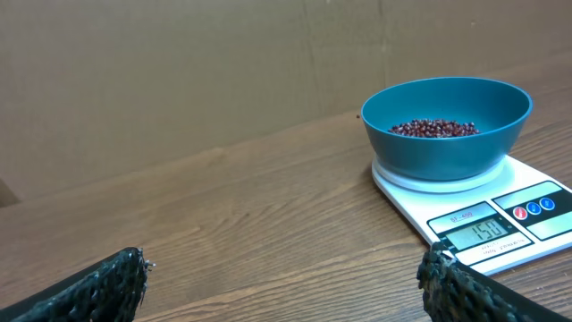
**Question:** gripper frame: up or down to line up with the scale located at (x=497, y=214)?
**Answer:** down

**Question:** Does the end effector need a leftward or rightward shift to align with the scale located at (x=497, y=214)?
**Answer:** right

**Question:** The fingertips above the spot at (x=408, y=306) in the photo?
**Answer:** yes

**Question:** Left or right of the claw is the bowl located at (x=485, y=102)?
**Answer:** right

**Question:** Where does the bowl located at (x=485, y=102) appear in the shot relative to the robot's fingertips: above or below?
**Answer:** above

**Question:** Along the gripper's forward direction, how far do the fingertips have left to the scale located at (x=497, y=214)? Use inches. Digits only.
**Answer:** 6.2

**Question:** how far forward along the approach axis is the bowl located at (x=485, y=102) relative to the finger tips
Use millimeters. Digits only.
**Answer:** 275

